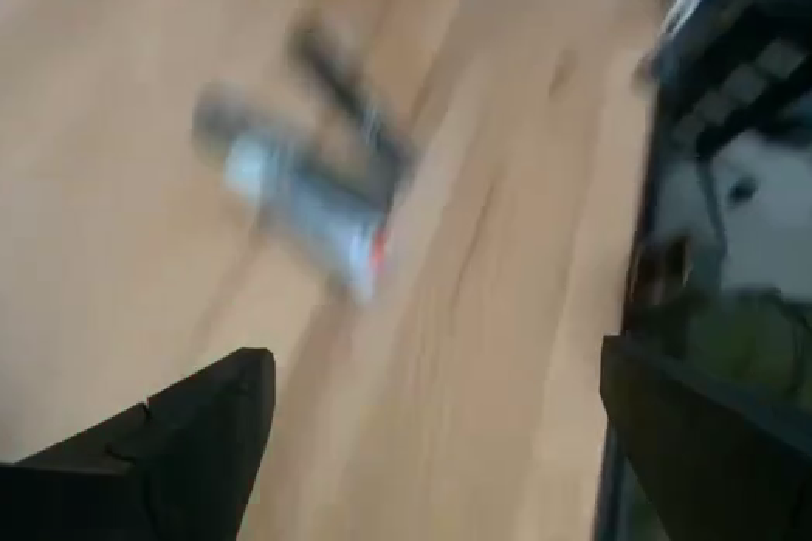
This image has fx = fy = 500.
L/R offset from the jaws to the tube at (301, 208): Left by 6.1 cm.
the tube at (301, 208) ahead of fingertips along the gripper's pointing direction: 18.6 cm.
